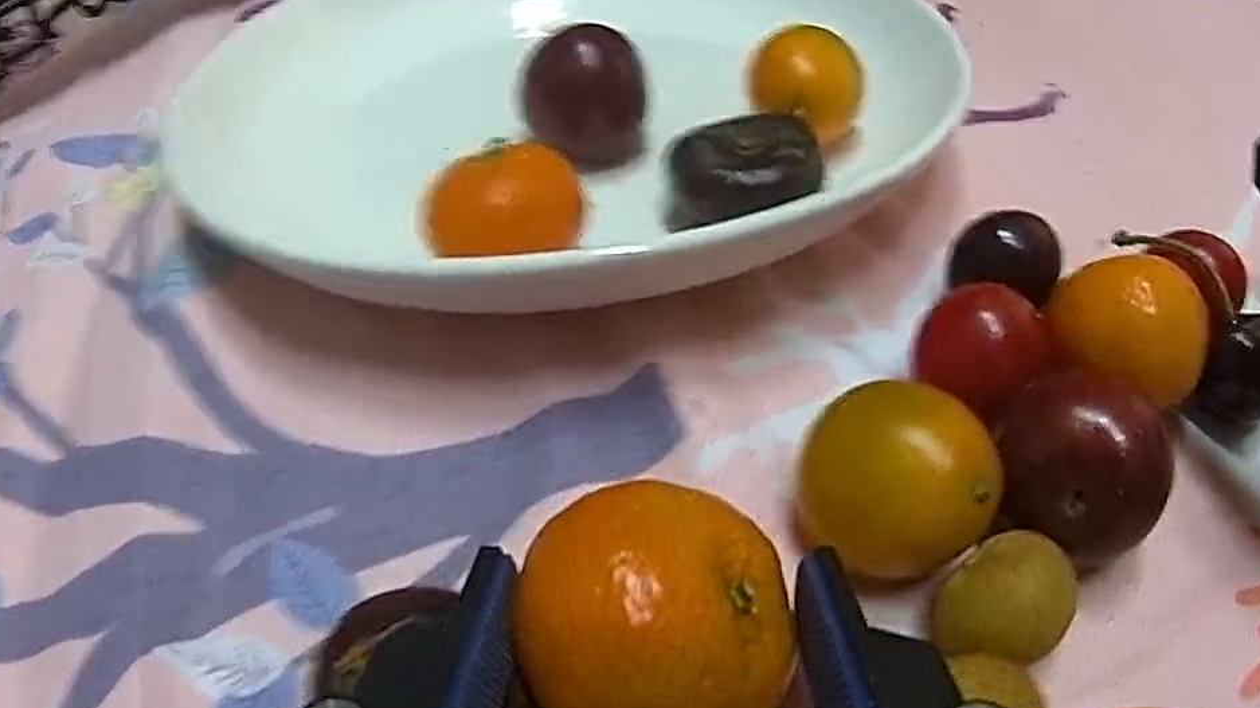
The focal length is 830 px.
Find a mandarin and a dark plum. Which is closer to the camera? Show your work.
Mandarin: pixel (654, 640), depth ≈ 10.5 cm
Dark plum: pixel (587, 96), depth ≈ 21.7 cm
Depths: 10.5 < 21.7
Closer: mandarin
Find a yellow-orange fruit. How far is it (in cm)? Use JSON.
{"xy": [899, 478], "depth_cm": 13.0}
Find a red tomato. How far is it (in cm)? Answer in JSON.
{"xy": [979, 348], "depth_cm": 15.8}
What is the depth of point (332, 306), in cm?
20.4
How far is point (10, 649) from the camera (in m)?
0.133
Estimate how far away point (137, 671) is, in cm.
13.3
